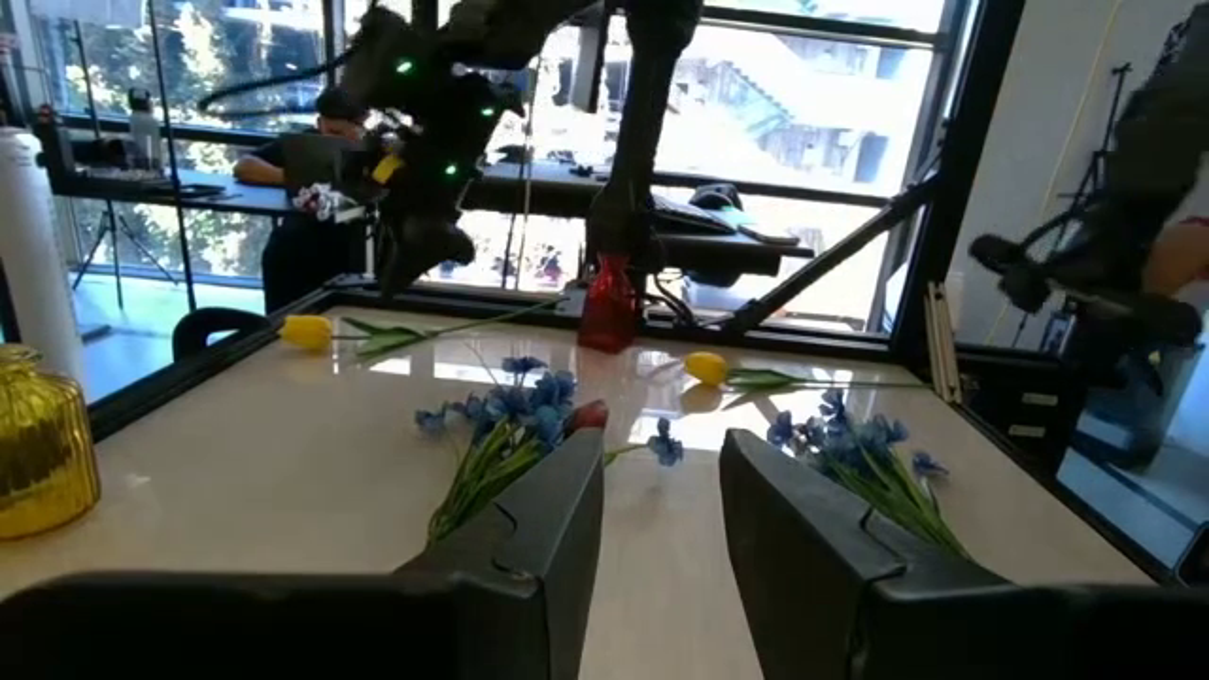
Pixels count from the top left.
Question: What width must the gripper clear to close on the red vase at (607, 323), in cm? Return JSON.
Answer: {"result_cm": 5.5}

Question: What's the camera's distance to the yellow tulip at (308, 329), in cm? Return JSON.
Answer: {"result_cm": 60.1}

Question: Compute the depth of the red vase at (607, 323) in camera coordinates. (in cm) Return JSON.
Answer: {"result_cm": 70.1}

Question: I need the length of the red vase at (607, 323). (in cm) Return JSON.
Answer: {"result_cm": 10.8}

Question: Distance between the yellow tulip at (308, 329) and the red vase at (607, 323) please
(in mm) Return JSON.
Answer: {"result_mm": 310}

